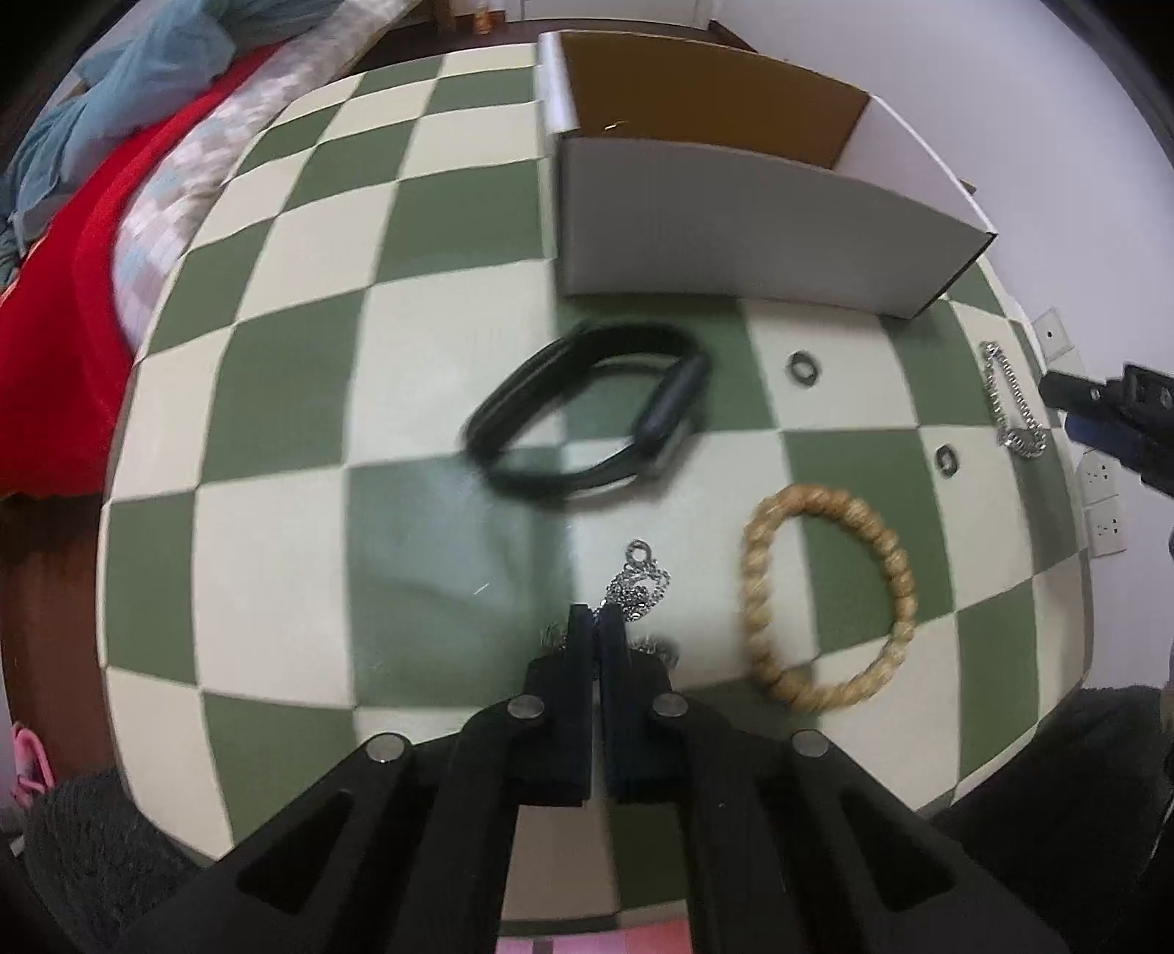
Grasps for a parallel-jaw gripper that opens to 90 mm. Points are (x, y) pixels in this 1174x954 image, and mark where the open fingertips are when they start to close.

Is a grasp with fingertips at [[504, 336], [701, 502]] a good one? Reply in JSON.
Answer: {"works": true}

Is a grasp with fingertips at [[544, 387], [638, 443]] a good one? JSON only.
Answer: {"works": false, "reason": "too_narrow"}

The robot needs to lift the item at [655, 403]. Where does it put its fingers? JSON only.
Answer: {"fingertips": [[514, 349], [675, 496]]}

